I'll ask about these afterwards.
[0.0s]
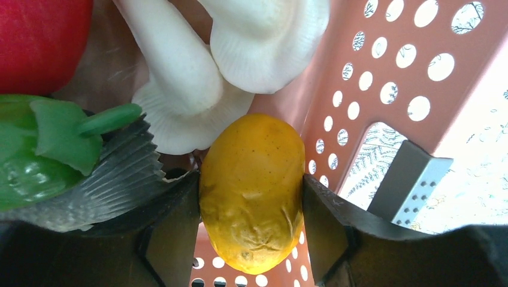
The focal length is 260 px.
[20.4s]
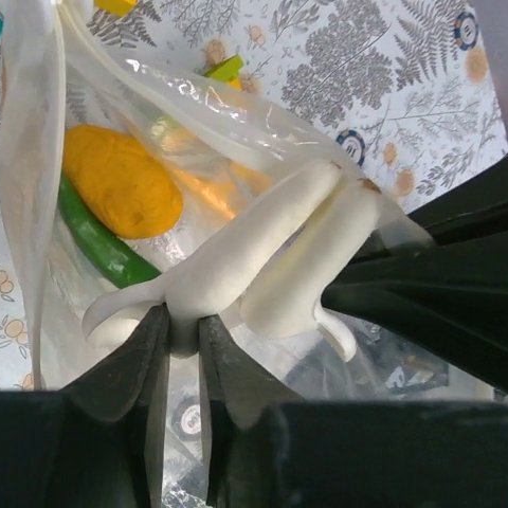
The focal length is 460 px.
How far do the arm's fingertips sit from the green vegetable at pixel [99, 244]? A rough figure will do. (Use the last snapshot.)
about 16 cm
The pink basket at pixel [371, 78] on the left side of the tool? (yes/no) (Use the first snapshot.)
no
